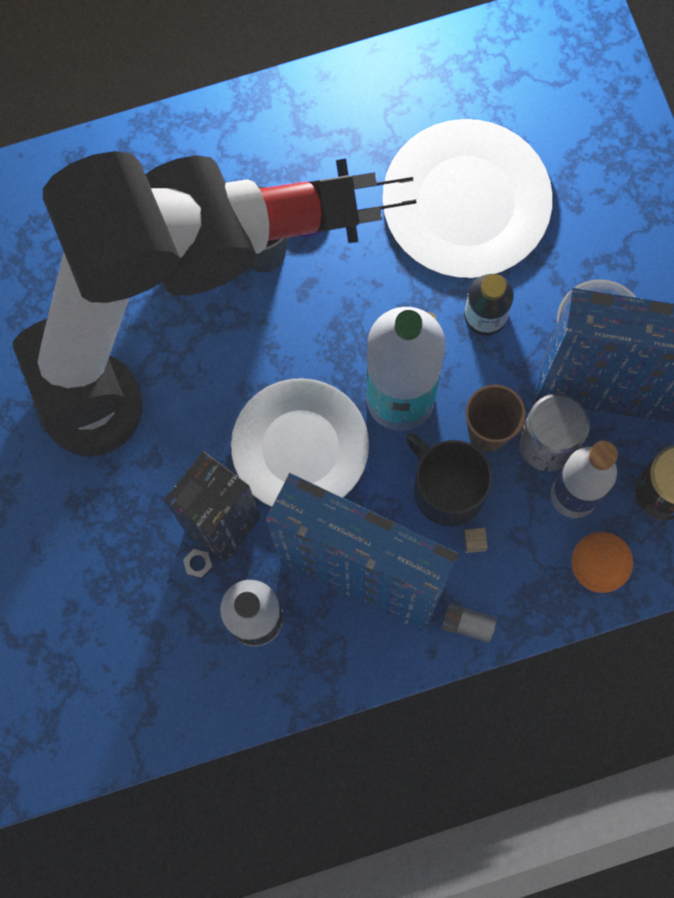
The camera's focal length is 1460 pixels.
Q: Say the depth of the battery at x=469, y=623. Answer in a sentence.
A: The photo places the battery at x=469, y=623 at a depth of 1.78m.
Q: Say the depth of the plate at x=468, y=198. Answer in a sentence.
A: The photo places the plate at x=468, y=198 at a depth of 1.94m.
Q: Say the depth of the bottle at x=404, y=367. Answer in a sentence.
A: The photo places the bottle at x=404, y=367 at a depth of 1.63m.
Q: Say the depth of the cup at x=493, y=416. Answer in a sentence.
A: The photo places the cup at x=493, y=416 at a depth of 1.87m.
Q: Say the depth of point x=39, y=338. Answer in a sentence.
A: The photo places point x=39, y=338 at a depth of 1.69m.
Q: Say the depth of point x=655, y=497. Answer in a sentence.
A: The photo places point x=655, y=497 at a depth of 1.76m.
Q: What is the distance between the plate at x=468, y=198 and the bottle at x=404, y=367, measured point to point? Answer in a sentence.
A: From the plate at x=468, y=198 to the bottle at x=404, y=367 it is 0.40m.
Q: Looking at this photo, what's the depth of point x=440, y=349? Answer in a sentence.
A: From the look of it, point x=440, y=349 is 1.64m from the camera.
